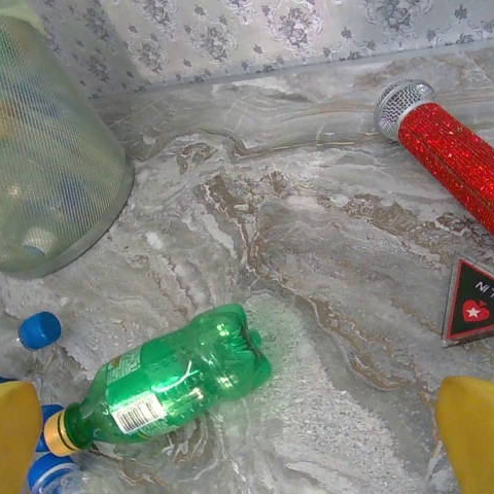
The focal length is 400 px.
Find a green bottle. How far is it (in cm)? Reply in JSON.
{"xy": [162, 385], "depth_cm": 24.6}
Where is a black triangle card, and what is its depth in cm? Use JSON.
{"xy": [488, 306], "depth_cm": 24.4}
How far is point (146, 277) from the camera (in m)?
0.39
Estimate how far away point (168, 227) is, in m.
0.41
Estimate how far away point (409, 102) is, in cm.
31.4
